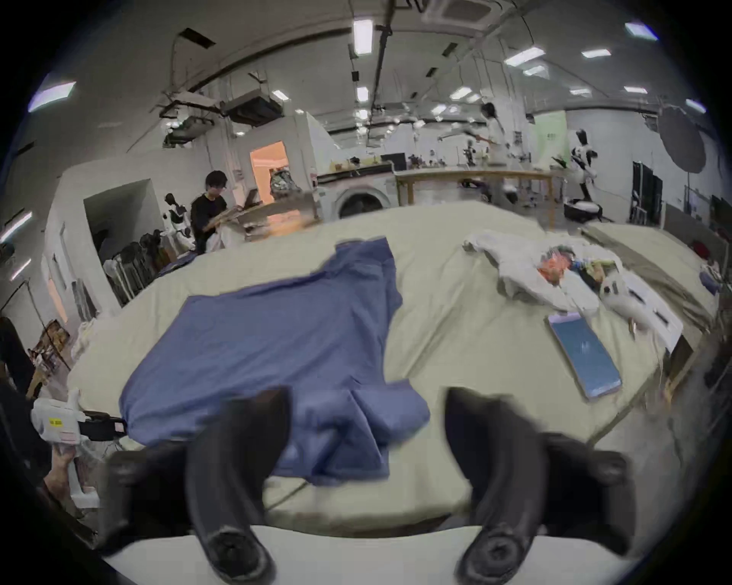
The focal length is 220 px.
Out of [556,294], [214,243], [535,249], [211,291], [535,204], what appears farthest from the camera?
[535,204]

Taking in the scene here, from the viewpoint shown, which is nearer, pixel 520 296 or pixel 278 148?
pixel 520 296

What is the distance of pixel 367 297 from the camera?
1.268ft

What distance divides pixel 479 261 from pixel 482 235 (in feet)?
0.346

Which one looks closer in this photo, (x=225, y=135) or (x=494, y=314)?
(x=494, y=314)

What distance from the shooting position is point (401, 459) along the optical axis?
0.542 feet

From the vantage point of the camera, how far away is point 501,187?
331.5 cm

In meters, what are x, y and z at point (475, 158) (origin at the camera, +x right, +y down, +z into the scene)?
(3.268, -4.016, 5.156)

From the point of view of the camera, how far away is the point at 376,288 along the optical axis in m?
0.401

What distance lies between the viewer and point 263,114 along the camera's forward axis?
4.075 meters

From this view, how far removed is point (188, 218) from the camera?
3204 millimetres

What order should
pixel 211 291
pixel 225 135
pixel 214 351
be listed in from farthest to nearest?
pixel 225 135
pixel 211 291
pixel 214 351

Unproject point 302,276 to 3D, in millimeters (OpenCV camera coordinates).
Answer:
(-160, -41, 528)

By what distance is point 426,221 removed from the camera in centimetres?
78.5

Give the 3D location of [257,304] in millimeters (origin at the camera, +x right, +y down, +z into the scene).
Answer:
(-249, 28, 460)

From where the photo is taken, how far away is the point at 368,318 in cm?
33.1

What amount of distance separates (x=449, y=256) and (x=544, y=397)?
0.376 m

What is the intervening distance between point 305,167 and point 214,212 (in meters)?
4.925

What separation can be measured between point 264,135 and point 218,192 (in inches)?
205.94

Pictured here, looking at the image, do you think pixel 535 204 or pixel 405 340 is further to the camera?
pixel 535 204

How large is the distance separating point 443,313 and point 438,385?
0.129m

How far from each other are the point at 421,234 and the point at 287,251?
0.482 m

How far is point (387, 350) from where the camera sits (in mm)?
289
